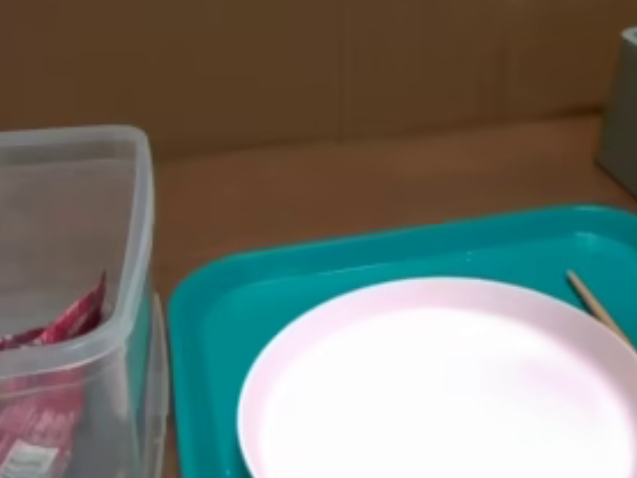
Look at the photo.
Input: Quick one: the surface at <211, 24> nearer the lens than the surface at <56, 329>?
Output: No
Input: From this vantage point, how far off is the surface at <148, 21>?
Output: 22.5 inches
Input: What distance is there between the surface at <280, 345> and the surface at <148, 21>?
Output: 12.1 inches
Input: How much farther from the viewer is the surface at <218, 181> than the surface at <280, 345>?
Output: 8.4 inches
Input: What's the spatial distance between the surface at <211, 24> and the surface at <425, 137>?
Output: 7.6 inches
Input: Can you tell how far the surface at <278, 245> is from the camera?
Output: 19.4 inches
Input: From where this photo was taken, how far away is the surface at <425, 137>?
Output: 25.1 inches
